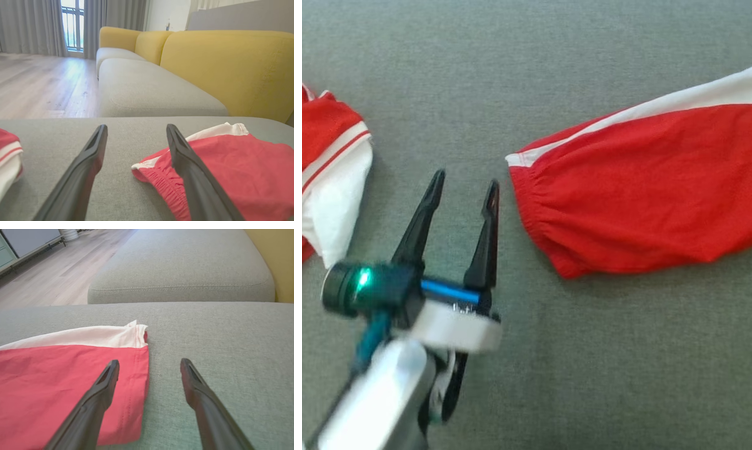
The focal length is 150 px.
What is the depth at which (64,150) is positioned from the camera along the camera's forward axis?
0.231m

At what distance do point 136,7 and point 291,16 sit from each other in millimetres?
3103

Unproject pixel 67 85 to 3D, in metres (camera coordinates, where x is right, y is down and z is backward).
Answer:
(-0.886, -0.281, -1.624)

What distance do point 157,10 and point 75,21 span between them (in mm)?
1755

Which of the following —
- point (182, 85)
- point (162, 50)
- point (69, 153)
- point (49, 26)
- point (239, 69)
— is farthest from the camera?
point (49, 26)

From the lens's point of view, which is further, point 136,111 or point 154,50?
point 154,50

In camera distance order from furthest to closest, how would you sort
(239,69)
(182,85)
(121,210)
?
(182,85) → (239,69) → (121,210)

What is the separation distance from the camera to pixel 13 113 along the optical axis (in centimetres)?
96.8

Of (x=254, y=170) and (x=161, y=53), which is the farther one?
(x=161, y=53)

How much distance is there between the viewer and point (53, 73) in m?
1.957

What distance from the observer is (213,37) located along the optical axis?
3.057ft

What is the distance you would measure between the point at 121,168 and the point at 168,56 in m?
1.393

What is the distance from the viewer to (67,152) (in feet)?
0.748

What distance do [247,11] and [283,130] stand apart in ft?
3.157

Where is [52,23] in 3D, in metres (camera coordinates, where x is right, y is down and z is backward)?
(-1.900, -1.740, -2.876)

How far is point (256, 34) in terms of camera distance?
0.699 metres

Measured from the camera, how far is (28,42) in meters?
2.856

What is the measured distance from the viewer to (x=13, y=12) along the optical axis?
2.587 meters

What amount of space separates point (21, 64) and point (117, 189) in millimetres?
2815

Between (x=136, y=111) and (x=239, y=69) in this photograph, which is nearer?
(x=136, y=111)

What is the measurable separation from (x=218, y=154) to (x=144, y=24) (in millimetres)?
3570

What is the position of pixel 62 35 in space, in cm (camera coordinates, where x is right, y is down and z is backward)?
(-174.6, -155.2, -299.5)

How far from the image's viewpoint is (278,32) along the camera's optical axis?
2.093 ft
